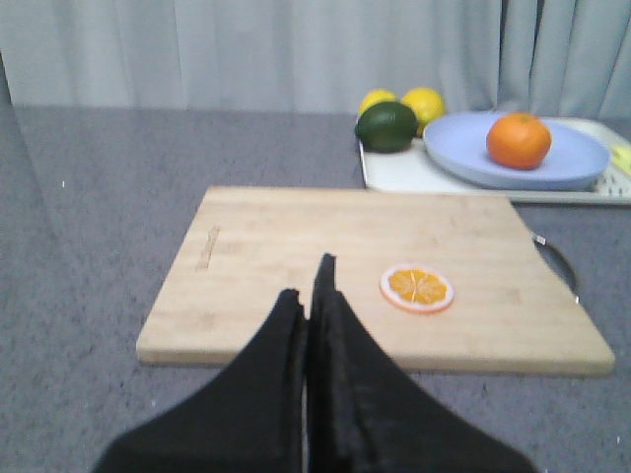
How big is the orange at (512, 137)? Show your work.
Physical size ≈ 7.2 cm
Opposite edges: (491, 127), (545, 154)
Size in the image = sqrt((545 - 491)^2 + (154 - 127)^2) = 60 px
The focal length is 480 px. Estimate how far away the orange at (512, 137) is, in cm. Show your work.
Distance from the camera = focal length * physical size / size in the image = 480 * 7.2 / 60 = 57.6 cm
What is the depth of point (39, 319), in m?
0.374
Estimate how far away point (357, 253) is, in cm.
43.2
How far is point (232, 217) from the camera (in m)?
0.485
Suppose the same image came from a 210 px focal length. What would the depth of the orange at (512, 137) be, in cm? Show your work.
Distance from the camera = focal length * physical size / size in the image = 210 * 7.2 / 60 = 25.2 cm
